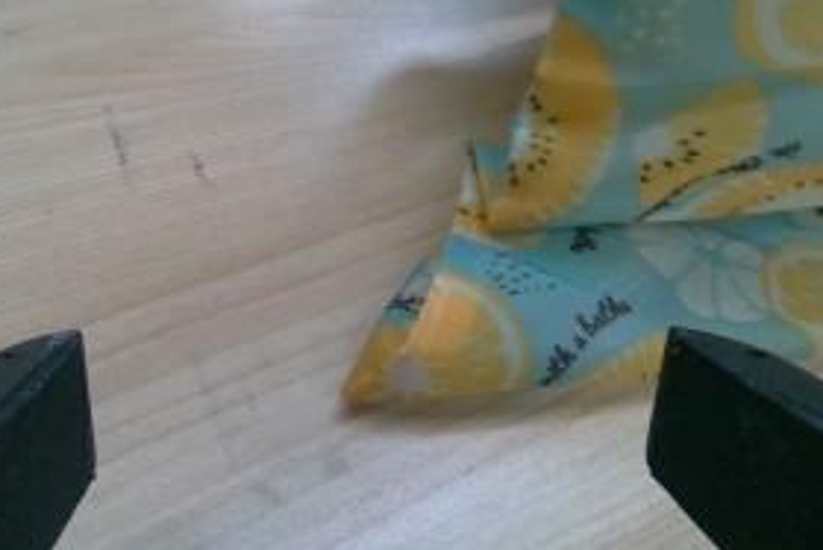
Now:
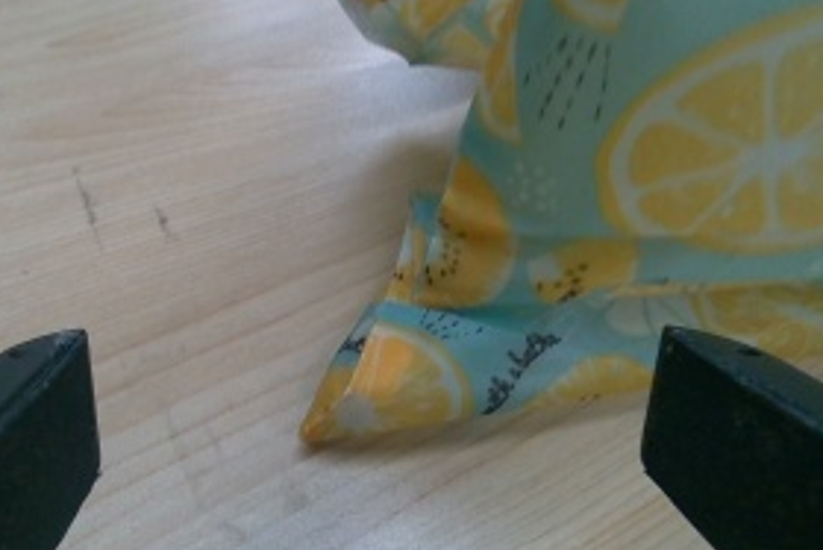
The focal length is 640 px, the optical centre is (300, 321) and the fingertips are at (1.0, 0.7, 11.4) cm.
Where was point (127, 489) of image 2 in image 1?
[156, 444]
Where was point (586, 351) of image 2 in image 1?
[654, 325]
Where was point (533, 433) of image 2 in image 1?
[588, 411]
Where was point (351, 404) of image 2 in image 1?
[403, 365]
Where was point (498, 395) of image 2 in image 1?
[558, 365]
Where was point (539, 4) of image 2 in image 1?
out of view
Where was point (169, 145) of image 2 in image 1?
[206, 89]
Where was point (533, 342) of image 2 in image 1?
[605, 307]
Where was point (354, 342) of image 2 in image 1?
[404, 300]
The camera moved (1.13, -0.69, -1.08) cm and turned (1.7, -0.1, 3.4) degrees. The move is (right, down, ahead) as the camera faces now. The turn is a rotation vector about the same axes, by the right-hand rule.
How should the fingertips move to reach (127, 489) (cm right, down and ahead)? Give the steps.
Match in image 1: (156, 444)
Lens distortion: small
Corrected for the turn = (156, 444) rotated by (-1.7, 0.1, -3.4) degrees = (164, 472)
Shift in x = 164 − 127 = 37 px
Pixels from centre = 164 − 300 = -136 px
Depth = (focal length × move right − pixels from centre × move ahead) ÷ shift = (640 × 1.13 − (-136) × (-1.08)) ÷ 37 = (723.2 − 146.88) ÷ 37 = 576.32 ÷ 37 = 15.6 cm
Right of the camera = (x − centre x) × depth ÷ focal length = (127 − 300) × 15.6 ÷ 640 = -4.2 cm
Down from the camera = (y − centre y) × depth ÷ focal length = (489 − 321) × 15.6 ÷ 640 = 4.1 cm
Offset = (right, down, depth) − fingertips = (-4.2, 4.1, 15.6) − (1.0, 0.7, 11.4) = (-5.2, 3.4, 4.2) cm
If I closed now, would that point be between the fingertips? no
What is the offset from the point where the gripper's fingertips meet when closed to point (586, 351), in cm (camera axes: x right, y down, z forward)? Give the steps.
Match in image 1: (654, 325)
Lens distortion: small
Corrected for the turn = (654, 325) rotated by (-1.7, 0.1, -3.4) degrees = (656, 323)
Shift in x = 656 − 586 = 70 px
Pixels from centre = 656 − 300 = 356 px
Depth = (focal length × move right − pixels from centre × move ahead) ÷ shift = (640 × 1.13 − 356 × (-1.08)) ÷ 70 = (723.2 − (-384.48)) ÷ 70 = 1107.68 ÷ 70 = 15.8 cm
Right of the camera = (x − centre x) × depth ÷ focal length = (586 − 300) × 15.8 ÷ 640 = 7.1 cm
Down from the camera = (y − centre y) × depth ÷ focal length = (351 − 321) × 15.8 ÷ 640 = 0.7 cm
Offset = (right, down, depth) − fingertips = (7.1, 0.7, 15.8) − (1.0, 0.7, 11.4) = (6.1, 0.0, 4.4) cm
If I closed now, would that point be between the fingertips? no
